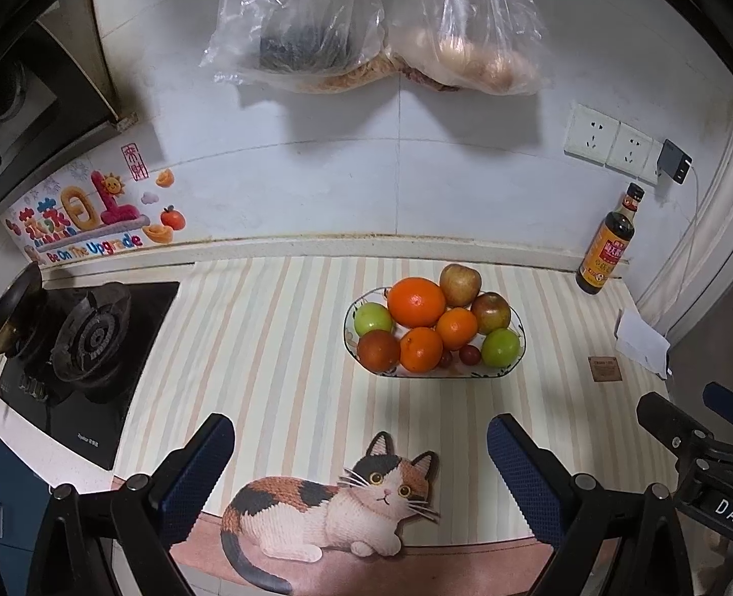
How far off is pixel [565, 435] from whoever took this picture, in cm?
Somewhere near 34.8 cm.
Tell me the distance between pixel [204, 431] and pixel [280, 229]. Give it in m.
It's about 0.514 m.
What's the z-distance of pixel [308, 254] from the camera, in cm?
The depth is 58.2 cm.
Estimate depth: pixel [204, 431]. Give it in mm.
Somewhere near 80 mm.
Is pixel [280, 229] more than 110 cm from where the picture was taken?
no
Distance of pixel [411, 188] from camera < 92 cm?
yes
